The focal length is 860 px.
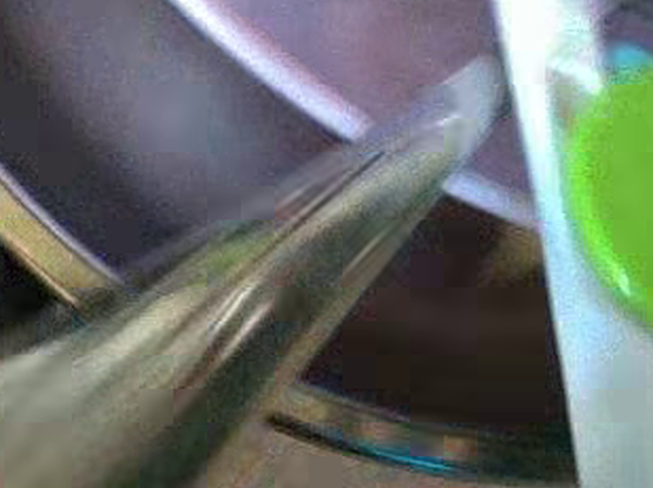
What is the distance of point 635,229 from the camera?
69 millimetres

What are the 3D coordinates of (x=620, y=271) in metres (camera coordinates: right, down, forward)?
(0.023, 0.002, 0.069)

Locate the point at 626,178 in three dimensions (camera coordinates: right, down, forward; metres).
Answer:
(0.024, -0.005, 0.070)

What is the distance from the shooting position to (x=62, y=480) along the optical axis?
69 millimetres

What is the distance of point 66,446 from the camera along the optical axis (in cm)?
7.0

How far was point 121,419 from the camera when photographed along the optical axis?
74 millimetres

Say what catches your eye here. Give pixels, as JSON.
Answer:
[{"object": "shiny metal utensil", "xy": [125, 377]}]

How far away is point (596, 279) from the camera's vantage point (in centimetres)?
7.0

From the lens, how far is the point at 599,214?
6.9cm

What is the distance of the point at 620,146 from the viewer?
0.235 feet

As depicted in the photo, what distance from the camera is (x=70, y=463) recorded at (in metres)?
0.070
